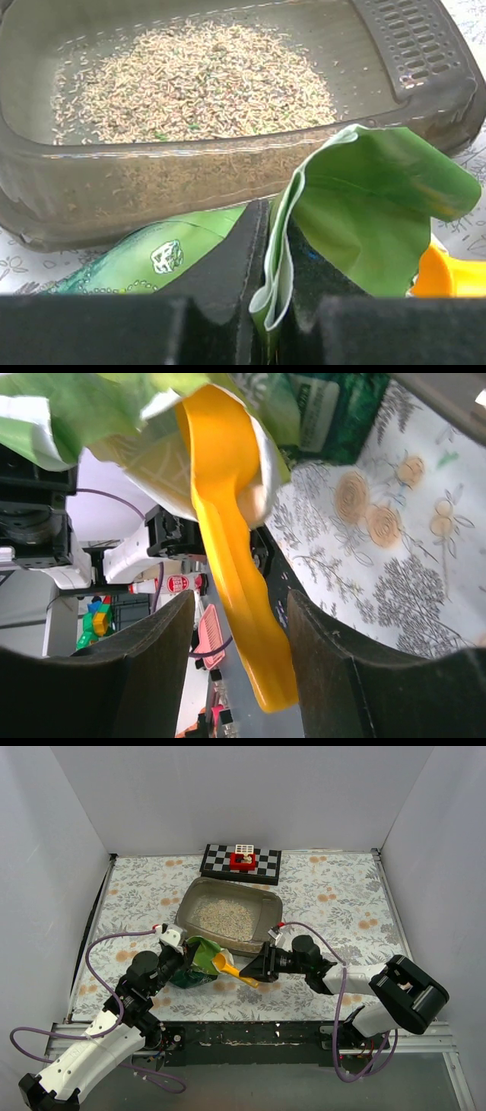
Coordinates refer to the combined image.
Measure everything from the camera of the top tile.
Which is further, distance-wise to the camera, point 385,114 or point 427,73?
point 427,73

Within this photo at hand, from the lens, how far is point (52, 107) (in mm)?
404

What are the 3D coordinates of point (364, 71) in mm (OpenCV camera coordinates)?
(111, -101, 418)

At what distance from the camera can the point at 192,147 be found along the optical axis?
265 millimetres

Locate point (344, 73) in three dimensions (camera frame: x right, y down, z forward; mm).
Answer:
(93, -99, 419)

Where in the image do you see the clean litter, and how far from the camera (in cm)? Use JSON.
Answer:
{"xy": [194, 81], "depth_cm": 39.6}

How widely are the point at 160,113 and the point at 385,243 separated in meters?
0.271

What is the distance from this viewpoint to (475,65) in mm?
329

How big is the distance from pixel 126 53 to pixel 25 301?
42.4 centimetres

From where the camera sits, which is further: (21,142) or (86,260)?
(86,260)

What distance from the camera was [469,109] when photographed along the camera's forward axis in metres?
0.309

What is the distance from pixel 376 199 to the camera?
153 mm

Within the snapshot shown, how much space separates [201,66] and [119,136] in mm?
91

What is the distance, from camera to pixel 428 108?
0.294m

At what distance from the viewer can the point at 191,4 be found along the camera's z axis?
0.446 metres

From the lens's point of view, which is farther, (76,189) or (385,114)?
(385,114)

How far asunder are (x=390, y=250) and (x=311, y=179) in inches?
1.70

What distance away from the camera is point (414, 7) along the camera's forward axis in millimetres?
357
